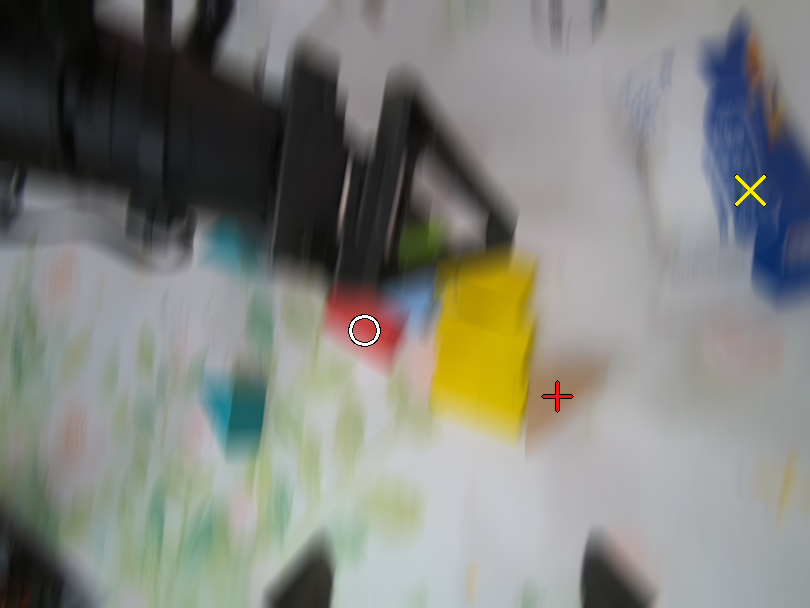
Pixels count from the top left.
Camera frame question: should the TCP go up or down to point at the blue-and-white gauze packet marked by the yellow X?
Up
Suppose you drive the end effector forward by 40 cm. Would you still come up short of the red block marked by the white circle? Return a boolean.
False
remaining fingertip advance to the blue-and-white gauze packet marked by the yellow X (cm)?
13.1 cm
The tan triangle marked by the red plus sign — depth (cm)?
19.8 cm
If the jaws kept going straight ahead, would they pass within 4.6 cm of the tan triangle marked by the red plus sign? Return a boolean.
False
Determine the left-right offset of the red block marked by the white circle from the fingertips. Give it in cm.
Left by 6.6 cm
